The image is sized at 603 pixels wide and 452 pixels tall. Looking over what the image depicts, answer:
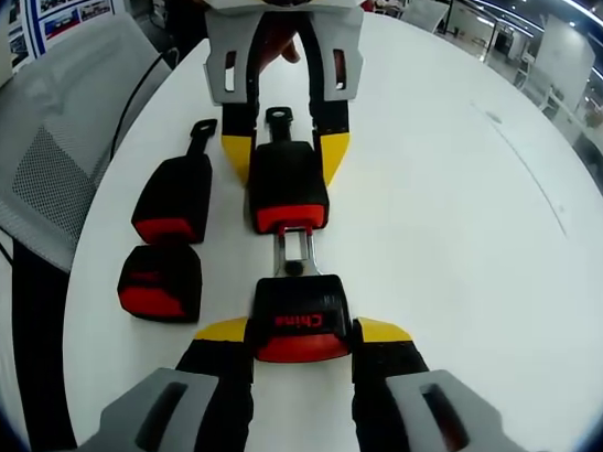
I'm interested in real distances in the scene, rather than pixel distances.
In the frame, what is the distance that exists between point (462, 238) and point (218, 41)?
228 millimetres

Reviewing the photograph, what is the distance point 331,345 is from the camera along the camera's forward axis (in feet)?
0.343

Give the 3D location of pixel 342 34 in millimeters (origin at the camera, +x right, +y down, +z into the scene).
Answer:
(25, -113, 102)

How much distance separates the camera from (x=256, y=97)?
0.127 metres

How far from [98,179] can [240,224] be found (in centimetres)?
21.1

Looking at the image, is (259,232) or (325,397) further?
(259,232)

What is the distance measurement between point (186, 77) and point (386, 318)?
0.444 meters

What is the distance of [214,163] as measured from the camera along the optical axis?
7.76 inches

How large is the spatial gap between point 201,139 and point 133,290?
158mm

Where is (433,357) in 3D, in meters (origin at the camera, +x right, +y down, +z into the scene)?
(0.086, 0.085, 0.115)

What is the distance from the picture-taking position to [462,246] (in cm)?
16.1

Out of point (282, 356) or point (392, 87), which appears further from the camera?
point (392, 87)

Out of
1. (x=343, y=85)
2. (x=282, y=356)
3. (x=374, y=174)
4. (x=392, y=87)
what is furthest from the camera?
(x=392, y=87)

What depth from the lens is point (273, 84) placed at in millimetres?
279

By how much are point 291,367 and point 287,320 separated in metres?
0.034

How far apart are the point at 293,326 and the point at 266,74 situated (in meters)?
0.344

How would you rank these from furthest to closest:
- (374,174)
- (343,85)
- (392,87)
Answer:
(392,87) > (374,174) > (343,85)

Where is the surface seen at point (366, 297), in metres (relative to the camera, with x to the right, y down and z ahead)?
(0.041, 0.045, 0.139)

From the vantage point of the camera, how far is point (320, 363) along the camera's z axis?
116mm

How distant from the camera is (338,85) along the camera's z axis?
0.129 metres

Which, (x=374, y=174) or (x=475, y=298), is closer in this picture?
(x=475, y=298)

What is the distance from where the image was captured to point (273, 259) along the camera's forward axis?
0.149 meters

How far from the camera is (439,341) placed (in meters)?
0.122
